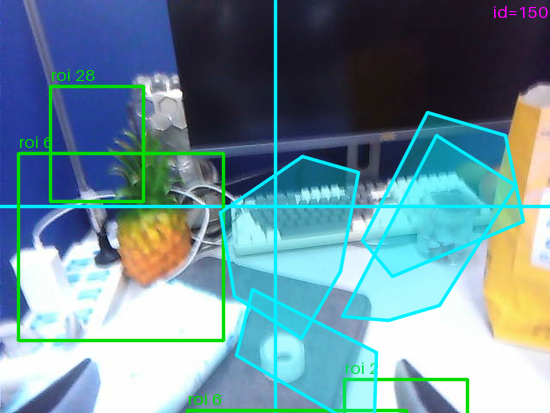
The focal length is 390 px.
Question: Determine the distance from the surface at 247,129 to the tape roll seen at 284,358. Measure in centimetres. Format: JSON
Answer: {"result_cm": 33.0}

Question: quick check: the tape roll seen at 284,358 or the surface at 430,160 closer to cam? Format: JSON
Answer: {"result": "tape roll seen at 284,358"}

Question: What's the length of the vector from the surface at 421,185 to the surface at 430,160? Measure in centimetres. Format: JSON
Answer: {"result_cm": 8.9}

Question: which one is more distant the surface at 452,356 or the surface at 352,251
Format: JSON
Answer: {"result": "surface at 352,251"}

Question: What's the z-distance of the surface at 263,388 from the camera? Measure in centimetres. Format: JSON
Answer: {"result_cm": 37.5}

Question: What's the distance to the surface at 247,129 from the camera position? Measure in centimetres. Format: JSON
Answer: {"result_cm": 58.2}

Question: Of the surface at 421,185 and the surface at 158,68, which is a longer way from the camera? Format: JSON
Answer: {"result": "surface at 421,185"}

